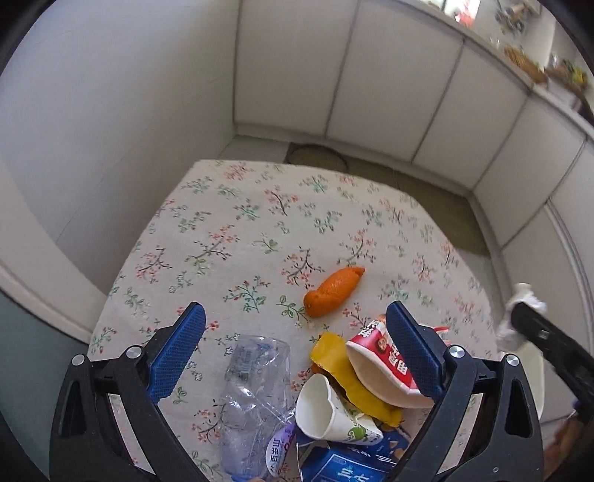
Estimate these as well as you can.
Input: Tell me the distance between the camera and the point at [286, 230]. Give it in millimetres.
Output: 324 millimetres
Input: Tell me the distance between the camera and the point at [334, 282]. Give it in millimetres.
Output: 271 millimetres
Input: Out of the point at [441, 137] and the point at [236, 187], which one is the farther away?
Output: the point at [441, 137]
